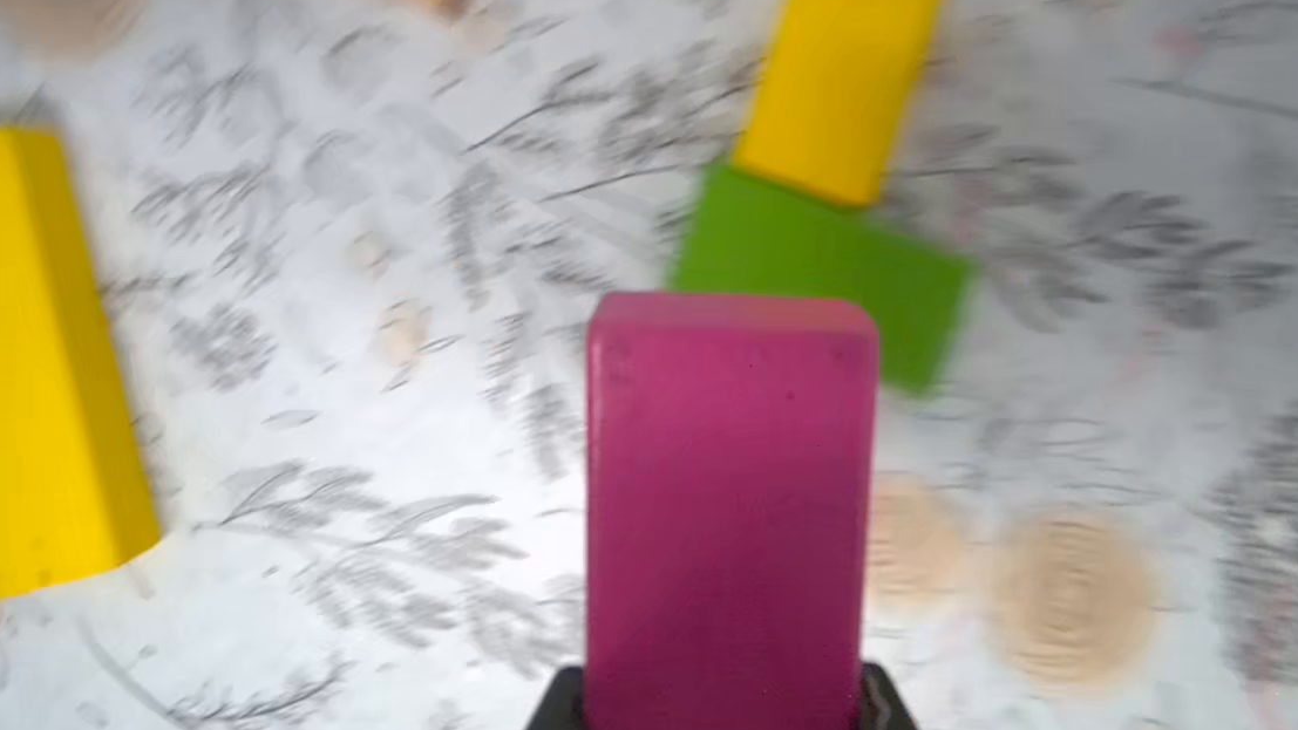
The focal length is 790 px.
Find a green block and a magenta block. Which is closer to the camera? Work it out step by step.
Green block: pixel (772, 241), depth ≈ 16.4 cm
Magenta block: pixel (733, 388), depth ≈ 7.9 cm
Comparison: 7.9 < 16.4
Closer: magenta block
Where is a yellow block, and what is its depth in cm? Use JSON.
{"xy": [6, 305], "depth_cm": 16.8}
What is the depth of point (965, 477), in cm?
18.1
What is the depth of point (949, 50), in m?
0.178
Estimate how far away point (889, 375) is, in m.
0.165
